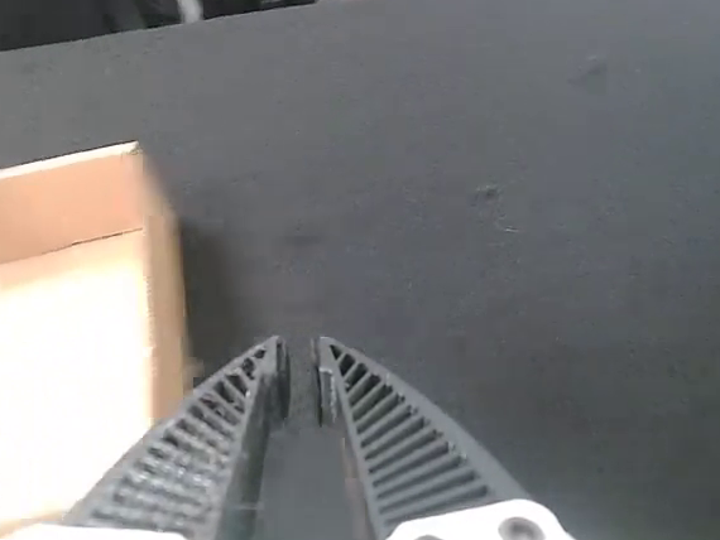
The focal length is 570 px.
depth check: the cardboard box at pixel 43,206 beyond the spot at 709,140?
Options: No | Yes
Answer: No
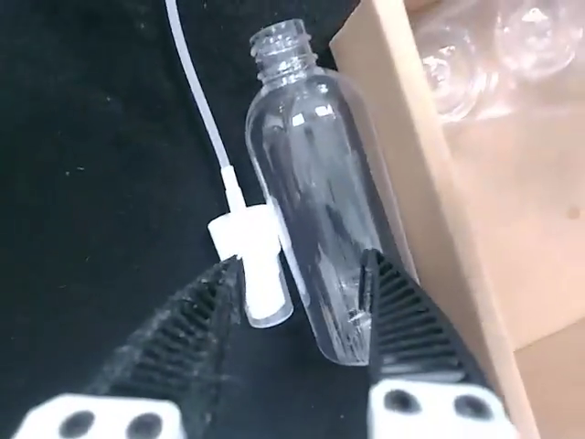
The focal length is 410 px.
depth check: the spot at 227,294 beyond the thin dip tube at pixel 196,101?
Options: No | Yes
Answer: No
